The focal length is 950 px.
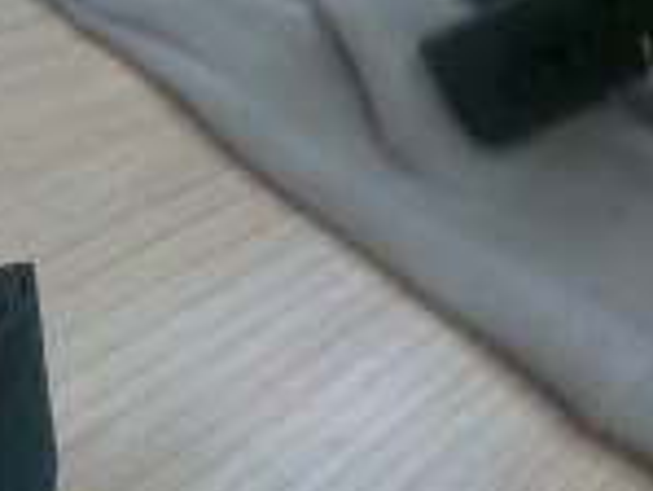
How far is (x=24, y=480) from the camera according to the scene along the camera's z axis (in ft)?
0.27

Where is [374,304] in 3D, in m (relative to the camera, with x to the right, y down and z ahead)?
(0.009, 0.011, 0.176)

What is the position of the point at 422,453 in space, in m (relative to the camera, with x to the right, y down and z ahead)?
(0.016, 0.034, 0.153)

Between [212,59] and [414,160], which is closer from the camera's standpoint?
[414,160]

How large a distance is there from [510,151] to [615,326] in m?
0.04

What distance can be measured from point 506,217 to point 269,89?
62 mm

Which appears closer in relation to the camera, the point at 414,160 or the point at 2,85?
the point at 414,160

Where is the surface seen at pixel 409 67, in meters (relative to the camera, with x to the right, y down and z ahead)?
(0.017, -0.036, 0.195)

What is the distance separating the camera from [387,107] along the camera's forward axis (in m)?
0.20

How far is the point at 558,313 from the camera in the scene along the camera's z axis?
17.0 centimetres

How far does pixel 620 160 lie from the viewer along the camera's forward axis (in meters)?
0.20

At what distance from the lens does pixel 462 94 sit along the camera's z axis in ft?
0.60

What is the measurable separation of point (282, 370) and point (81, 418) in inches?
1.32

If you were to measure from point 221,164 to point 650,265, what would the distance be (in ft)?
0.30

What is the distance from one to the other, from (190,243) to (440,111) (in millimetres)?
57

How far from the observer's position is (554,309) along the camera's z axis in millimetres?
170

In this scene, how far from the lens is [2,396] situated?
0.08m

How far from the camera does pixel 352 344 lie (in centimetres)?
16.9

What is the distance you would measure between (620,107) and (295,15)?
2.99 inches

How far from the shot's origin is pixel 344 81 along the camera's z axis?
8.22 inches
